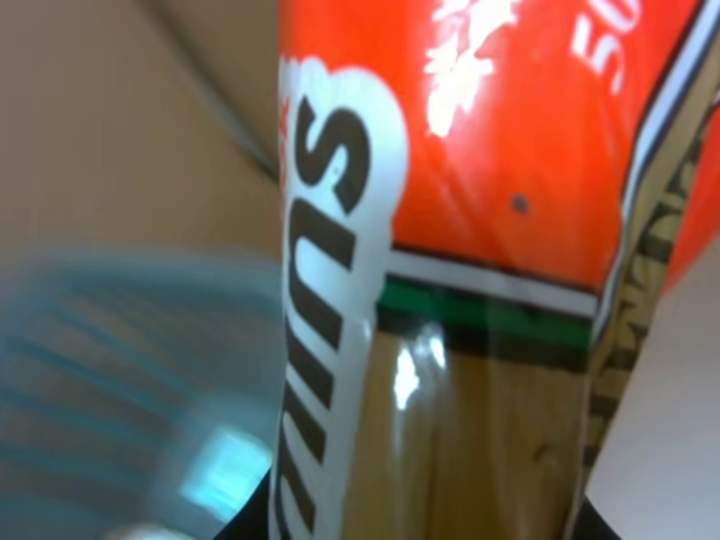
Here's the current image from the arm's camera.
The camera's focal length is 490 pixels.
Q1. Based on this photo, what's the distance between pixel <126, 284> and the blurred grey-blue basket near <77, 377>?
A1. 127 mm

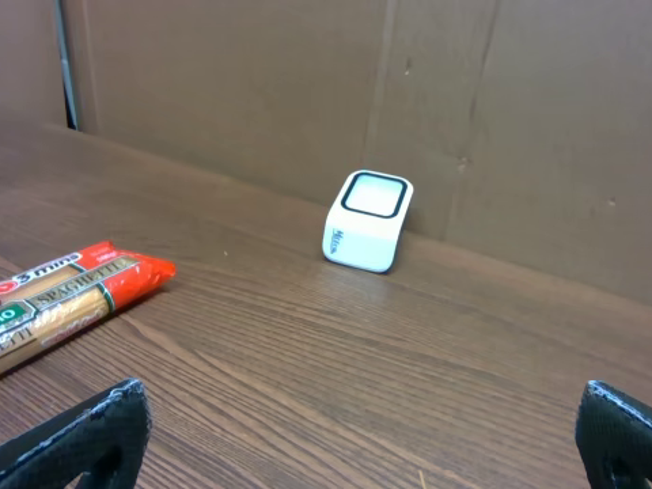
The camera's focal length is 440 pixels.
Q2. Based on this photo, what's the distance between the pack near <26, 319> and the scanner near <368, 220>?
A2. 334 mm

